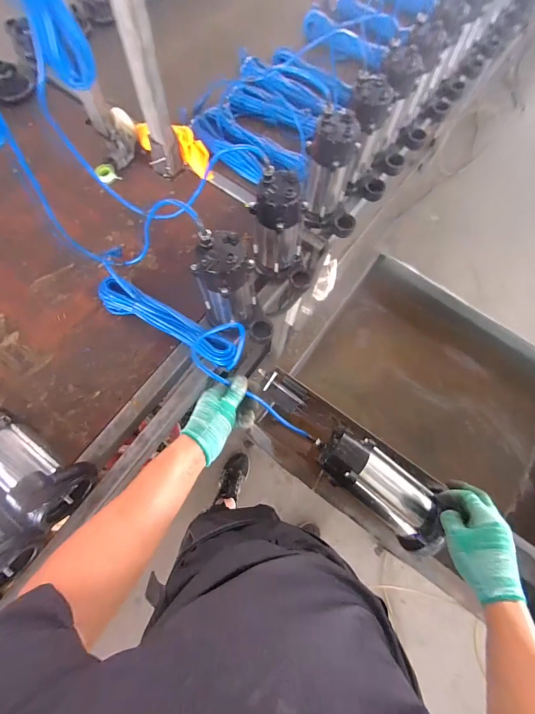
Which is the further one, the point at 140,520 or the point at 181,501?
the point at 181,501

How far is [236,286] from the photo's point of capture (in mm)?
562

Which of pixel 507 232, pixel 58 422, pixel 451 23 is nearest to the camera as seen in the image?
pixel 58 422

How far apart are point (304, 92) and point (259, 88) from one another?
12.5cm

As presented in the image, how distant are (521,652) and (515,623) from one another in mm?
24

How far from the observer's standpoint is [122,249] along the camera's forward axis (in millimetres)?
775

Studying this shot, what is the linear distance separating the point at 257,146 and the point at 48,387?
0.79 metres

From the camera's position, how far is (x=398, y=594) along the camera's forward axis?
4.019 ft

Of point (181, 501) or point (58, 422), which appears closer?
point (181, 501)

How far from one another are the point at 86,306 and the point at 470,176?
201.2 cm

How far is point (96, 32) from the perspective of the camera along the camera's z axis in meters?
1.03

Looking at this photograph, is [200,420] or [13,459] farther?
[13,459]

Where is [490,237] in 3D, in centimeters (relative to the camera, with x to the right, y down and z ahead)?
(123.7, -66.4, 173.6)

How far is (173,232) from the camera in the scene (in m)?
0.78

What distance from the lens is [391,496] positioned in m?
0.54

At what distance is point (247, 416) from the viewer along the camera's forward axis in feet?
1.76

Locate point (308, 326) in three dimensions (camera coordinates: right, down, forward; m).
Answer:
(0.099, -0.072, 0.747)

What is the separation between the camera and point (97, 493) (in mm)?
606

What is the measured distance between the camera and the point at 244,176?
856 mm

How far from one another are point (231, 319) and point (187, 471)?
33.6cm

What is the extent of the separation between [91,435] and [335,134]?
2.550ft

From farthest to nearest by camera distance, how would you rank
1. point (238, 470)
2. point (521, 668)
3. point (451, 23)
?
point (238, 470)
point (451, 23)
point (521, 668)

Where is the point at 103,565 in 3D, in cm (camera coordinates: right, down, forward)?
(-17.5, 22.2, 33.3)
